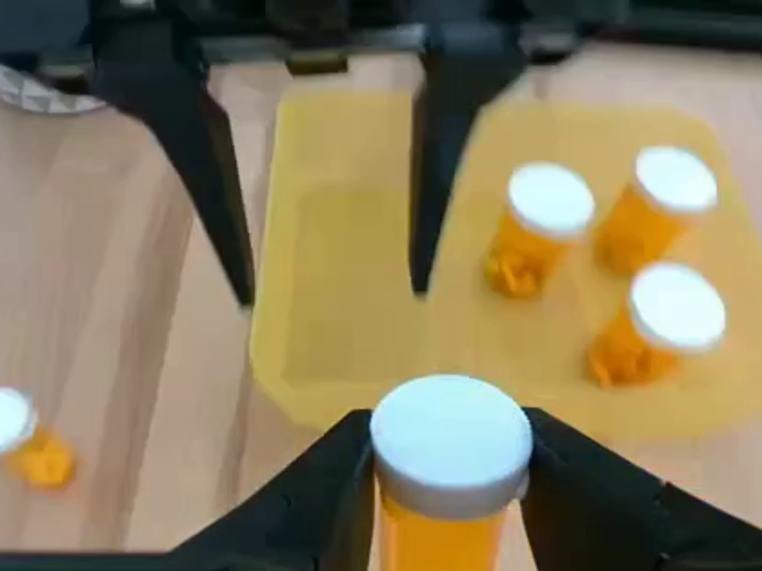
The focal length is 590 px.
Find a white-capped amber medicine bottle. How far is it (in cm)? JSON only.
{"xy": [546, 219], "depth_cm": 29.3}
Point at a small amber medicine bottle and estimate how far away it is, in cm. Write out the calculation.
Location: (0, 433)
Endpoints: (6, 462), (33, 406)
Span in pixels = √((33 − 6)² + (462 − 406)²) = 62 px
Real span ≈ 2.5 cm
Distance = focal length × real span / span in pixels = 590 × 2.5 / 62 = 23.8 cm
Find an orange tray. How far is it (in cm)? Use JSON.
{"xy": [348, 337], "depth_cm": 32.5}
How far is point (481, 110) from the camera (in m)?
0.17
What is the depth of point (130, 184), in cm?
36.9
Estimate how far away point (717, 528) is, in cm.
6.3
